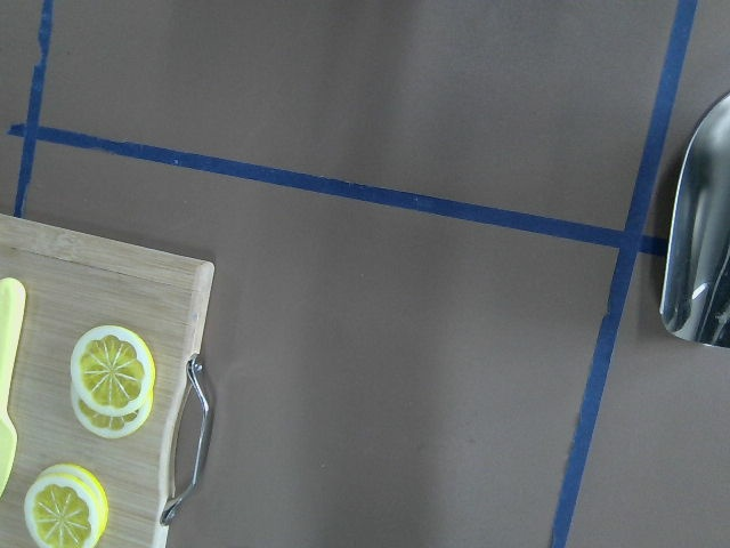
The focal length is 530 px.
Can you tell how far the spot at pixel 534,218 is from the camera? 12.3 inches
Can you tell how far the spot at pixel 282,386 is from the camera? 13.7 inches
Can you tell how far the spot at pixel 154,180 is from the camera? 13.9 inches
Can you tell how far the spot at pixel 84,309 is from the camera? 13.7 inches
